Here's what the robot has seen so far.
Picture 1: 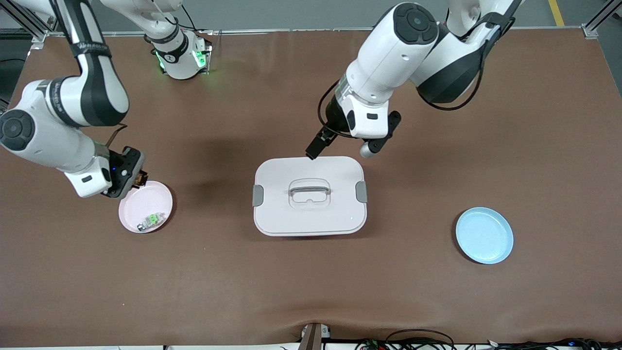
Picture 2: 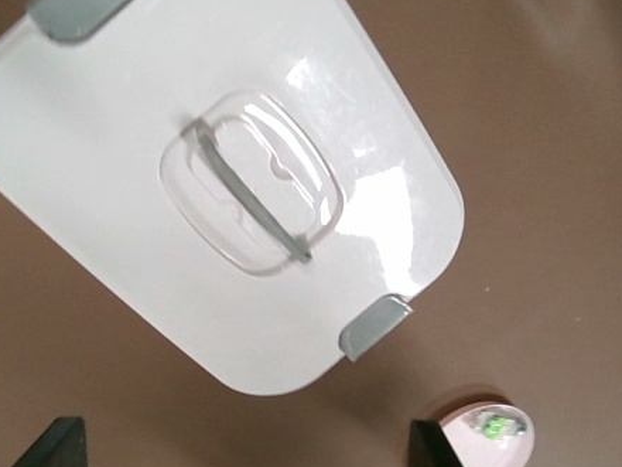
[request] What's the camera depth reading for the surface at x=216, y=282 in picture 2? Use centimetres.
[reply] 38.4 centimeters
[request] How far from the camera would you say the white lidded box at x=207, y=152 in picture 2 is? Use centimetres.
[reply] 34.4 centimeters
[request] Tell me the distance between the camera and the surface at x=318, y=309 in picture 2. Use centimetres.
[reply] 41.8 centimeters
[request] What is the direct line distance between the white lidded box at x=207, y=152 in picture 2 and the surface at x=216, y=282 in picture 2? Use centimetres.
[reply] 9.4 centimeters
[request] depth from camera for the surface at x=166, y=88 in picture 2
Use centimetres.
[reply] 32.4 centimeters
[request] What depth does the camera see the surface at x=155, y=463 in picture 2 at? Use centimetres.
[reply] 60.9 centimeters
